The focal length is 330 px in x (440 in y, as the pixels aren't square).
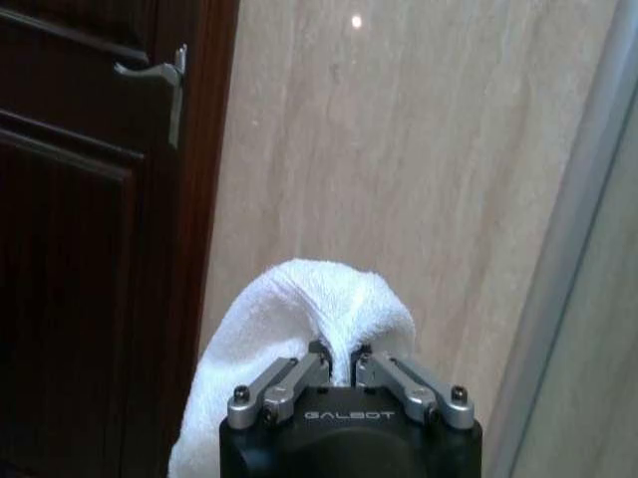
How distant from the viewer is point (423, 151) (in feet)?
1.597

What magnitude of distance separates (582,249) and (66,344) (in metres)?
0.987

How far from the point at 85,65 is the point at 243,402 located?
2.325 feet

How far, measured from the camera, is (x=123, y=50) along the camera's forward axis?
60.1 cm

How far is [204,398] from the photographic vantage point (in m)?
0.220

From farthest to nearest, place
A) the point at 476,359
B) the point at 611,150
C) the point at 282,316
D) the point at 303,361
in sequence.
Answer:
the point at 476,359
the point at 611,150
the point at 282,316
the point at 303,361

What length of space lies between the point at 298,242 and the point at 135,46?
1.383ft

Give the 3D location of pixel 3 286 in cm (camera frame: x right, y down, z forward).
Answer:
(-69.8, 7.5, 70.1)

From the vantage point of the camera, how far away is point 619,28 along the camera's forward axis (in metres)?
0.437

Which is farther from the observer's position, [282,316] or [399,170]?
[399,170]

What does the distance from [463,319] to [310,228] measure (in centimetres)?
26.9

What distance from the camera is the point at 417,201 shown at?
1.633 feet

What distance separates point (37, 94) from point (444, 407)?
2.710ft

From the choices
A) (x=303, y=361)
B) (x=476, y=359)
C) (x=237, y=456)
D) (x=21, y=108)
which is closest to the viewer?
(x=237, y=456)

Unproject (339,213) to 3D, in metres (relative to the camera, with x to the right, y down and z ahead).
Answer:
(0.026, -0.033, 0.509)

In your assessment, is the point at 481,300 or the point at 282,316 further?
the point at 481,300

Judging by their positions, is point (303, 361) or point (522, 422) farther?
point (522, 422)

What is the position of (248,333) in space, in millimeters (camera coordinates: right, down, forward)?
(-54, 50, 233)

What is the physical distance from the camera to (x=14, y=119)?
638mm

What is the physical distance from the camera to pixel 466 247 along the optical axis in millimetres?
503

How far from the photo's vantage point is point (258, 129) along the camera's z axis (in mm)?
500

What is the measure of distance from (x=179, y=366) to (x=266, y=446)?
1.645 feet

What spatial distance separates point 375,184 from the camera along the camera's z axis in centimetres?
49.9
